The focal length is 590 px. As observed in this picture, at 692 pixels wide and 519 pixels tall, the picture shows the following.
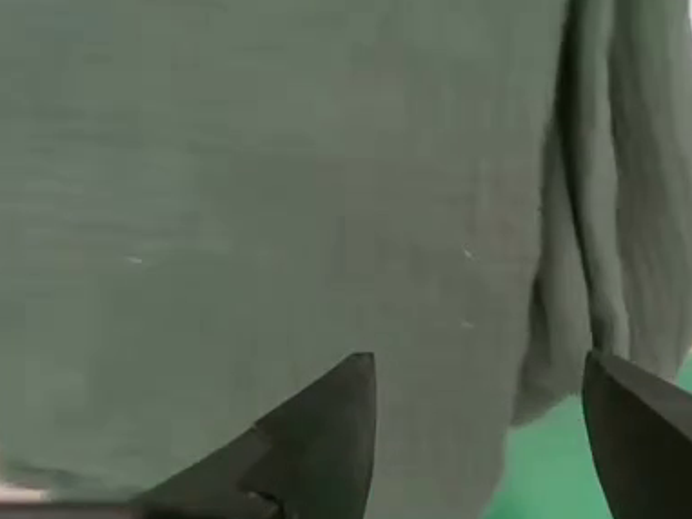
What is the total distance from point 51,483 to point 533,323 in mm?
183

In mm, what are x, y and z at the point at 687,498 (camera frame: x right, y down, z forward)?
(44, 31, 69)

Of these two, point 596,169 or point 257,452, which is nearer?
point 257,452

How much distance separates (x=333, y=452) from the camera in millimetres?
75

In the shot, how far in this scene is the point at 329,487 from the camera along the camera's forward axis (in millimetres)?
73

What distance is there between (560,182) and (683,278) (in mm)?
48

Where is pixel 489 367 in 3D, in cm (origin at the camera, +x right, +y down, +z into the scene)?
(5.0, 3.7, 19.8)

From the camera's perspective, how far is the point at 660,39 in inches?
6.39

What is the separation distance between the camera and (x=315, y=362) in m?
0.20

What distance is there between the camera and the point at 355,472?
0.09 meters

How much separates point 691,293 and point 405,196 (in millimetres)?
94

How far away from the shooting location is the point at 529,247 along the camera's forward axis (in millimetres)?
184

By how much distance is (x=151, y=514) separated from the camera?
0.126 ft

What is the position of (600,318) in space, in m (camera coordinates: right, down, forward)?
(0.082, 0.019, 0.180)

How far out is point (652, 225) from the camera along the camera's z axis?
170 millimetres

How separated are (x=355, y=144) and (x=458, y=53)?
4.2cm

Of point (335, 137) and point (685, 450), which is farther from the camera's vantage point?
point (335, 137)

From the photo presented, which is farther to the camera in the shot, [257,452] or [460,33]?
[460,33]

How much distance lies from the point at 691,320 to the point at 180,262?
0.17 metres

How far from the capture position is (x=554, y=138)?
0.580 ft

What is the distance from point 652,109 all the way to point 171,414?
19.0cm
